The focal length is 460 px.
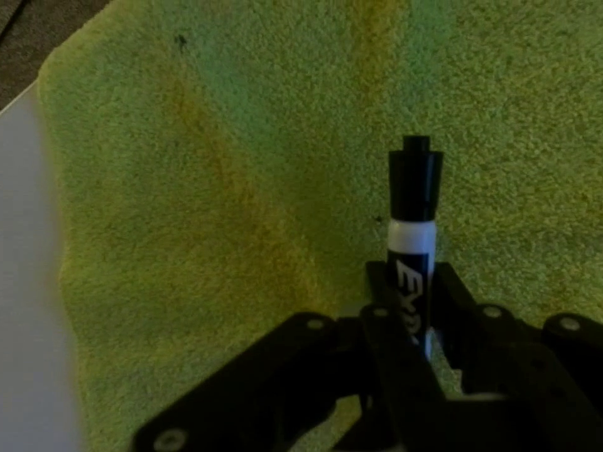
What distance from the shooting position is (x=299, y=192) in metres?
0.192

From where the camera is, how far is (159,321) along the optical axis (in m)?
0.218

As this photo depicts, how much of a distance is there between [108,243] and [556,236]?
19.3 cm

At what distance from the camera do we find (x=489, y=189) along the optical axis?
0.171m

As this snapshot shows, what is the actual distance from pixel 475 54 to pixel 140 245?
16.4 cm

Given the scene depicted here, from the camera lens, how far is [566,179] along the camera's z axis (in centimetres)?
16.3

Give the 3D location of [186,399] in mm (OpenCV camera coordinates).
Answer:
(-23, 35, 94)

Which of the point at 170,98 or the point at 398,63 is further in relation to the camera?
the point at 170,98

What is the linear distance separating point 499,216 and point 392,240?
4.6 cm

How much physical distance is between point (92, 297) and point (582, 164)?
22.1 centimetres

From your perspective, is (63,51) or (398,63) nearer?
(398,63)

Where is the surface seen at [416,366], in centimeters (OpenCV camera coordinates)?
(2.4, 2.9, 9.5)

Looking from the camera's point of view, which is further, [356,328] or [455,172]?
[455,172]

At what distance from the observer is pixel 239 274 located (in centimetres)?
20.4

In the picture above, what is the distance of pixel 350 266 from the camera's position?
0.621 feet

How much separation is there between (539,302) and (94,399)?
0.692 feet

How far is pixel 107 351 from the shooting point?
0.230 meters

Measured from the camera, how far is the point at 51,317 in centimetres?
24.0

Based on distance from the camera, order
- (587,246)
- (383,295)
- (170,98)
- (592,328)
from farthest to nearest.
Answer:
(170,98)
(587,246)
(383,295)
(592,328)

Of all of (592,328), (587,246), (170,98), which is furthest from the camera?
(170,98)

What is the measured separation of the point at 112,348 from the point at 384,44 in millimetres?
186

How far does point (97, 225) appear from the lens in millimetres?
224

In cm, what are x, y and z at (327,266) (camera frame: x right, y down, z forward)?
(1.1, 1.7, 19.2)
